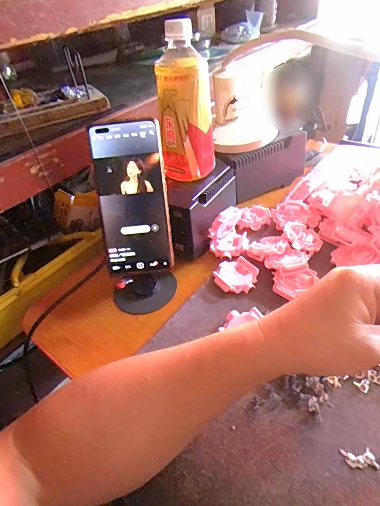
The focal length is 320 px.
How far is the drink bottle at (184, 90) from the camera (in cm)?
41.7
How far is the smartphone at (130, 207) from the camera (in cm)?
35.6
